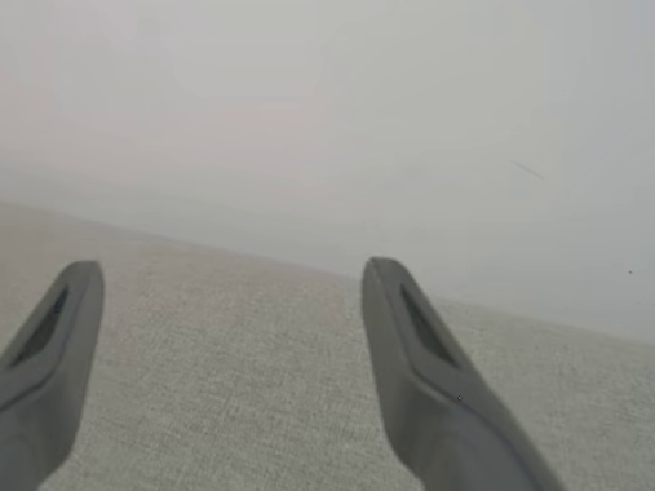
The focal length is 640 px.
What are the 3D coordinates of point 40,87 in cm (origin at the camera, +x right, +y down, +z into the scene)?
(-24.4, -13.6, 51.2)

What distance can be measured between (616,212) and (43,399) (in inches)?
18.31

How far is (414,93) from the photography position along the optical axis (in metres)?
0.460

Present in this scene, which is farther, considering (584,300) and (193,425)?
(584,300)

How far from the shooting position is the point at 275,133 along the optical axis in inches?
19.46

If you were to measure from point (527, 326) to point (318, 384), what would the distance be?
0.132m

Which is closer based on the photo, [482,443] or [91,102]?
[482,443]

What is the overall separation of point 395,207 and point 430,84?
0.099 meters

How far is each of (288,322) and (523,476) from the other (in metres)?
0.242

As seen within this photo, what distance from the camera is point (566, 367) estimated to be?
0.315 metres

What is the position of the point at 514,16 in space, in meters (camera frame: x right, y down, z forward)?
(0.118, -0.147, 0.424)

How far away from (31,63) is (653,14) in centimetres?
45.2

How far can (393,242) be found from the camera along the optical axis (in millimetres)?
522

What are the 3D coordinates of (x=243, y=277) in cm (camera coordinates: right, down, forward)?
(-4.6, 1.7, 35.0)

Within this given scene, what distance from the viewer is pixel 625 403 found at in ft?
0.974

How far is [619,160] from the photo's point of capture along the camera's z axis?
458mm

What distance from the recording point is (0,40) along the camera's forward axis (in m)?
0.497

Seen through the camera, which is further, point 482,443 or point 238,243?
point 238,243

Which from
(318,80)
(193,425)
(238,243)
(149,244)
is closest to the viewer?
(193,425)

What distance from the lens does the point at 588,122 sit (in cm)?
44.9

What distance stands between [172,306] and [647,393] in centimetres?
21.9

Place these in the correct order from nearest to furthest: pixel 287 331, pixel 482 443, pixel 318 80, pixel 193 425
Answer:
pixel 482 443, pixel 193 425, pixel 287 331, pixel 318 80

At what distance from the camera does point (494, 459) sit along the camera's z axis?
7.6 cm
